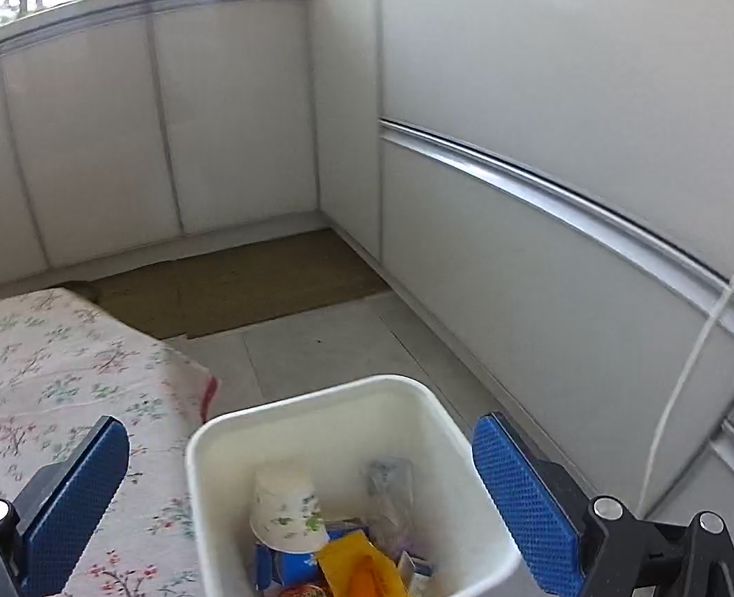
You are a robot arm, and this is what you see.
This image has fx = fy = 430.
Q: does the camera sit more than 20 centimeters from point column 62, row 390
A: Yes
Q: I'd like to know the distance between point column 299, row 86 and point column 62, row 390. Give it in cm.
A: 95.0 centimeters
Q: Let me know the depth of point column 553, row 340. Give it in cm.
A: 51.0 centimeters
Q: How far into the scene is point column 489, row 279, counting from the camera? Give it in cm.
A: 60.8 centimeters
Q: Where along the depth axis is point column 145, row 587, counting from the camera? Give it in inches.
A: 8.3 inches
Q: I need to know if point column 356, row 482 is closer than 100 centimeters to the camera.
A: Yes
